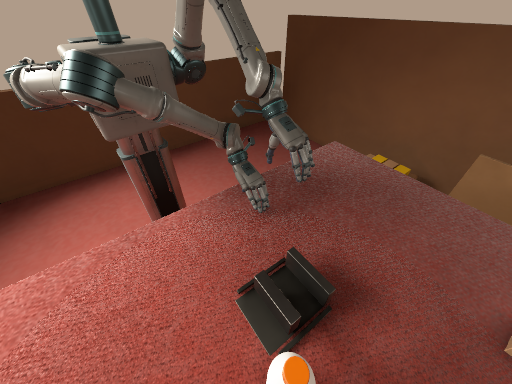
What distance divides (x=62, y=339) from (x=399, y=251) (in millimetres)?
815

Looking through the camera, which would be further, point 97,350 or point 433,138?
point 433,138

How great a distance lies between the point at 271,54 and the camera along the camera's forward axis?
2.551 m

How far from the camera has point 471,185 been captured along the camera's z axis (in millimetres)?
1336

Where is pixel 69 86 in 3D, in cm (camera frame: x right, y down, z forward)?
(-32.2, -18.2, 37.3)

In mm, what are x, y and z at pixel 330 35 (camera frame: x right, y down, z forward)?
(659, -1383, 1914)

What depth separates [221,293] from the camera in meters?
0.511

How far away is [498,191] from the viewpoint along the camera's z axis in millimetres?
1247

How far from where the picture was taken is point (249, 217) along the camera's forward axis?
2.262 ft

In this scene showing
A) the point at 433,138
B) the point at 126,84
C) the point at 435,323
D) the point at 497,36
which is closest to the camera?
the point at 126,84

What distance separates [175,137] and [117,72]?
212.6 cm

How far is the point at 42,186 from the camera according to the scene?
6.323ft

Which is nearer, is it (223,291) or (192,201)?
(223,291)

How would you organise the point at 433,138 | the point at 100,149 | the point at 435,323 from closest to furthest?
the point at 435,323 < the point at 433,138 < the point at 100,149

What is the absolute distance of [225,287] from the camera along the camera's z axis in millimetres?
522

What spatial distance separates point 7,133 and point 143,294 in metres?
2.062

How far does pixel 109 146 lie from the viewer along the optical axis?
2069mm

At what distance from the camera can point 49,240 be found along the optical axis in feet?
5.027

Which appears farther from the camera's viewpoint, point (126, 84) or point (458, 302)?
point (458, 302)

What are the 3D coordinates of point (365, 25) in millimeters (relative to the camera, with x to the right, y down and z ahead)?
(842, -1280, 1665)

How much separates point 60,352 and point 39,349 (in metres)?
0.046

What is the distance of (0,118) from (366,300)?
2.477m

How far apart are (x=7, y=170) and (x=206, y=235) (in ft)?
7.105
